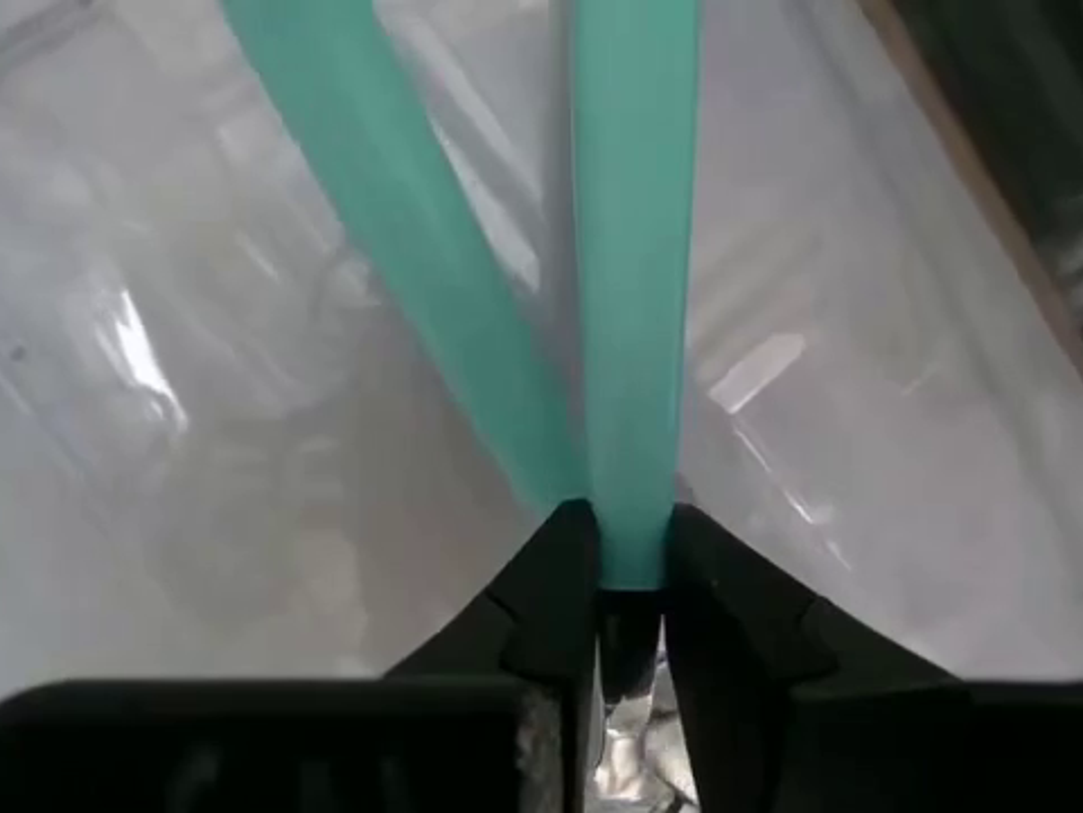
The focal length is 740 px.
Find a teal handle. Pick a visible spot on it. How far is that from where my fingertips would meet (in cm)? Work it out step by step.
Where the fingertips would meet: pixel (628, 535), depth ≈ 10.9 cm
Teal handle: pixel (314, 41), depth ≈ 10.9 cm
Forward = object depth − fingertip depth = 10.9 − 10.9 = 0.0 cm
Right of the fingertips ≈ -4.7 cm
Down from the fingertips ≈ -7.3 cm
Total distance = √(forward² + right² + down²) = √(0.0² + (-4.7)² + (-7.3)²) = 8.7 cm
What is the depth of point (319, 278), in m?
0.116
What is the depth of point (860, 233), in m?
0.136
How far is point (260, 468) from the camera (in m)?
0.118
